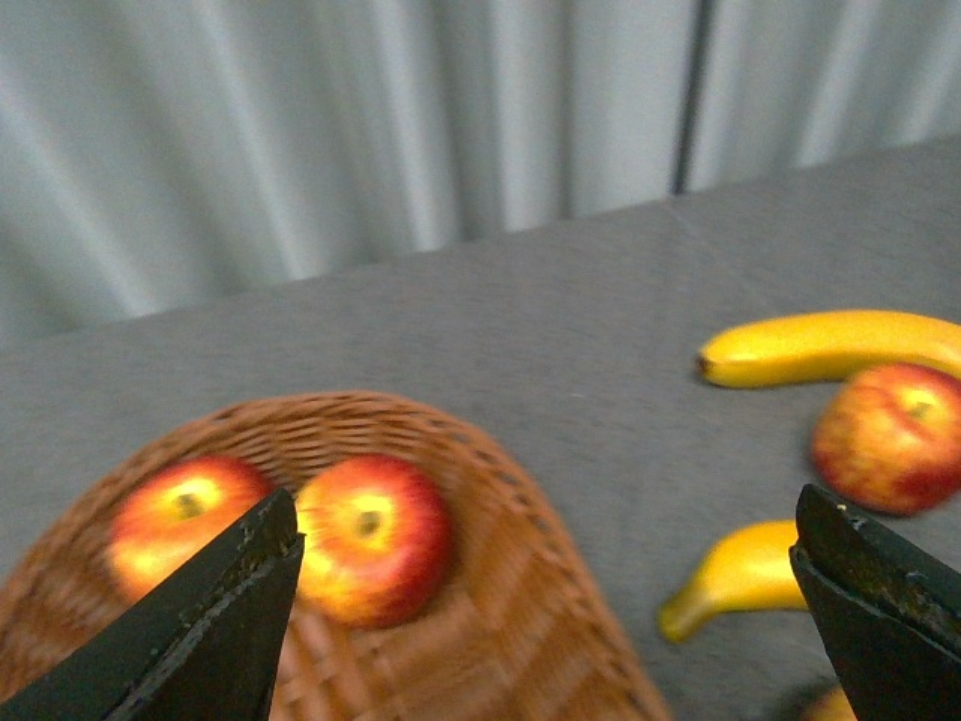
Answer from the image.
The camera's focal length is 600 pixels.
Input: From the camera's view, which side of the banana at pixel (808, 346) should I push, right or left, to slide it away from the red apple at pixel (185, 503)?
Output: left
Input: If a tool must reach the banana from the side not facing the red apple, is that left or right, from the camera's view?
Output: right
